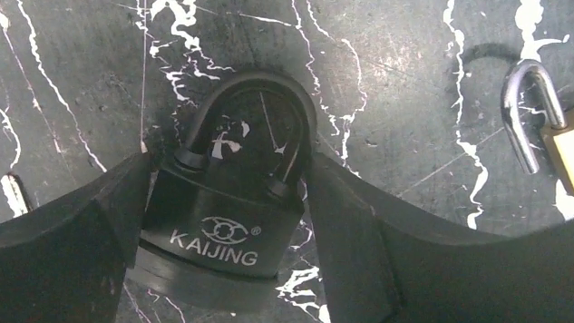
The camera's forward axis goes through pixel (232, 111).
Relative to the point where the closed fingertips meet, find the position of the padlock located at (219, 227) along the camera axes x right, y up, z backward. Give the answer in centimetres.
[0.3, -2.2, 1.6]
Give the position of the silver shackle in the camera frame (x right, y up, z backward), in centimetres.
[9.5, 1.4, -12.5]
